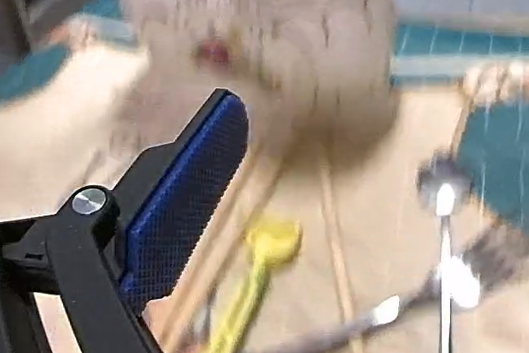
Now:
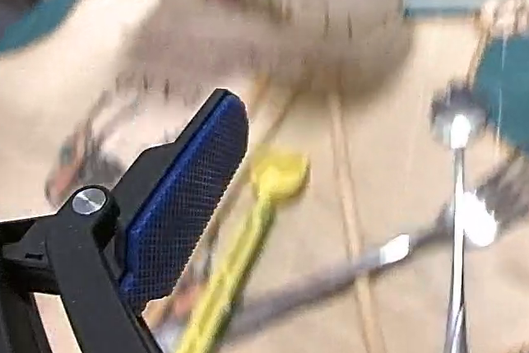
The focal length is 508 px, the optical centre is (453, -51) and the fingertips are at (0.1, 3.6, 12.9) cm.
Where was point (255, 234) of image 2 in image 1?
[251, 297]
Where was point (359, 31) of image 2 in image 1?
[347, 102]
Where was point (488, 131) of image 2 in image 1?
[472, 199]
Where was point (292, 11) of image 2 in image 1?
[282, 83]
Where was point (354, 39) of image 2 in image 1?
[343, 110]
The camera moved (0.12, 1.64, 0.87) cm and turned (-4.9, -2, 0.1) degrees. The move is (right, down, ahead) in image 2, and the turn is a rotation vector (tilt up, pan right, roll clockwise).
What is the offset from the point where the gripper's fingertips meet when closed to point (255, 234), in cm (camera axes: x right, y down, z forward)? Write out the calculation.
Match in image 1: (251, 297)
Lens distortion: too large to triangulate
Depth by eye: about 16.2 cm
Right of the camera: about -7.6 cm
Down from the camera: about 11.0 cm
From the fingertips = (right, down, depth) - fingertips = (-7.6, 11.0, 16.2) - (0.1, 3.6, 12.9) = (-7.7, 7.4, 3.3) cm
Between the fingers? no
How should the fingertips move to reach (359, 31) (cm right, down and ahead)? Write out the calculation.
Match in image 1: (347, 102)
Lens distortion: too large to triangulate
Depth by eye: about 25.9 cm
Right of the camera = (x - centre x) * depth / focal length = (359 - 453) * 25.9 / 508 = -4.8 cm
Down from the camera = (y - centre y) * depth / focal length = (31 - (-51)) * 25.9 / 508 = 4.2 cm
From the fingertips = (right, down, depth) - fingertips = (-4.8, 4.2, 25.9) - (0.1, 3.6, 12.9) = (-4.9, 0.6, 13.0) cm
Between the fingers? no
